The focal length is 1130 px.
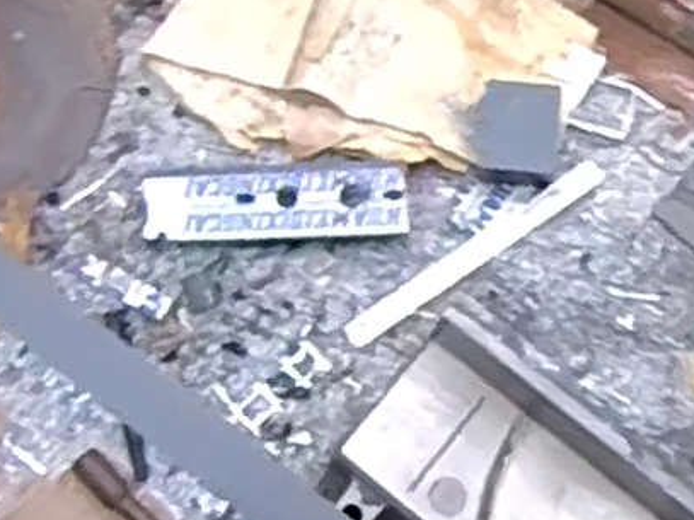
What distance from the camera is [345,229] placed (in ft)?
2.876

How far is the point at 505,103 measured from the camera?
91.4 centimetres

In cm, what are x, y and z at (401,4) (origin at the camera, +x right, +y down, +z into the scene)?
(4.6, -21.4, 94.7)

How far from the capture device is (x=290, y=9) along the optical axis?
952 mm

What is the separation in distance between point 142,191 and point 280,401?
0.670 ft

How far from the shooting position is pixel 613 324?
85.8cm

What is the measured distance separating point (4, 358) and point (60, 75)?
246 mm

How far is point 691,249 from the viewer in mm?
883

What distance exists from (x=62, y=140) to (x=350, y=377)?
0.310 meters

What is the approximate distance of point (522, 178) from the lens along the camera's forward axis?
2.945ft

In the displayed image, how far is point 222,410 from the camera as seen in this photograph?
2.785 ft

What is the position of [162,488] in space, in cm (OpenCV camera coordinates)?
(-13.5, 16.8, 82.9)

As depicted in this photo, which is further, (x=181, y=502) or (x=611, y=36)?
(x=611, y=36)

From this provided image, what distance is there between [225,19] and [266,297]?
0.249 meters

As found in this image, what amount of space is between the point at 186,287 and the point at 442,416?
236 millimetres

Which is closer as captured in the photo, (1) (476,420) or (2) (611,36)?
(1) (476,420)

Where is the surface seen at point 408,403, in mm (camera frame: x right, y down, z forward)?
(42, 98, 774)

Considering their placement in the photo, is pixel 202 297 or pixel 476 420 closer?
pixel 476 420

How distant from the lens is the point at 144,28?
966 millimetres

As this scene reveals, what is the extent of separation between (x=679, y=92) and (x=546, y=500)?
1.211ft

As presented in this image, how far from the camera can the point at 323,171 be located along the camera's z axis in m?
0.893
